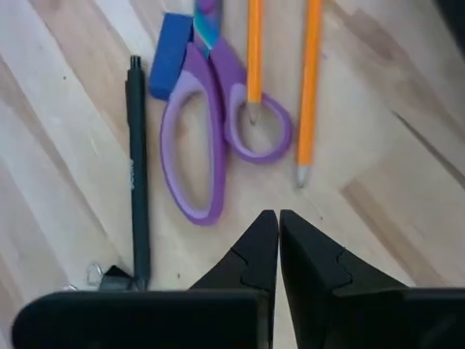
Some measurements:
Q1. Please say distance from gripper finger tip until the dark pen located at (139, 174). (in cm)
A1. 11.5 centimeters.

